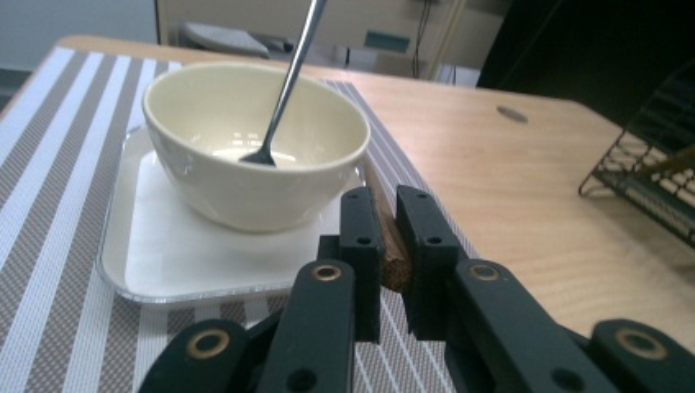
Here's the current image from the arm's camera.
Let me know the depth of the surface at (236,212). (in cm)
17.8 cm
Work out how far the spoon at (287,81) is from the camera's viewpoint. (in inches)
9.3 in
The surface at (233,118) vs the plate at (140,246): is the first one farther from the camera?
Yes
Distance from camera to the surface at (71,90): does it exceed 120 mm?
Yes
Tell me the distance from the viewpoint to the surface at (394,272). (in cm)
8.5 cm
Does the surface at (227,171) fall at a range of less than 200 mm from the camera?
Yes
